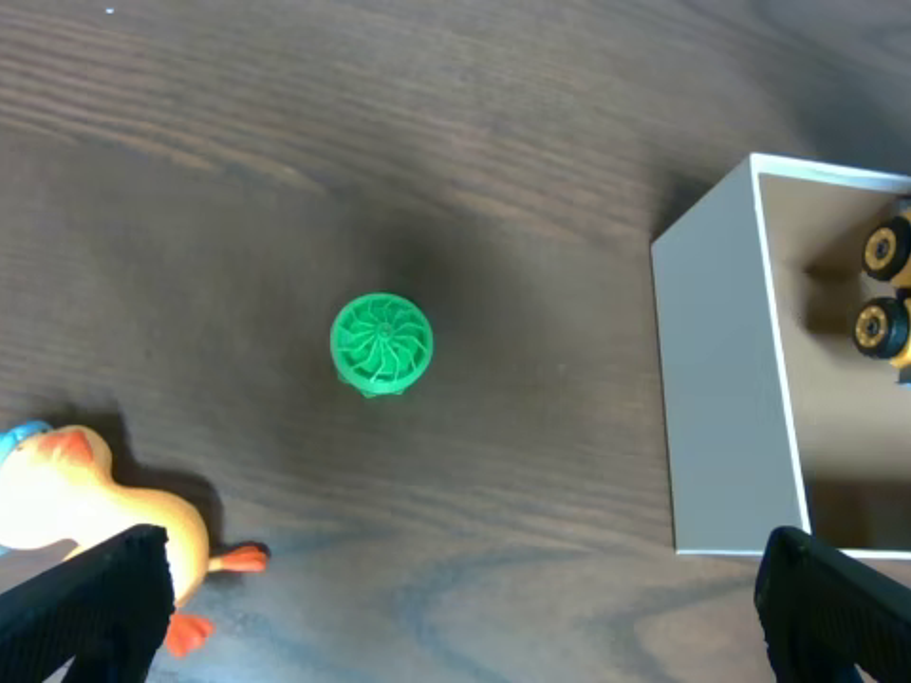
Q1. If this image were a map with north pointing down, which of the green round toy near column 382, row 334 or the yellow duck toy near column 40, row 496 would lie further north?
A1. the yellow duck toy

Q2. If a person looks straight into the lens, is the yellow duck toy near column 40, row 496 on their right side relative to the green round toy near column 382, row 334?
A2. yes

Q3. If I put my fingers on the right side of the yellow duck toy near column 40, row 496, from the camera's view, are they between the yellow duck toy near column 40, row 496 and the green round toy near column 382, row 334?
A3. yes

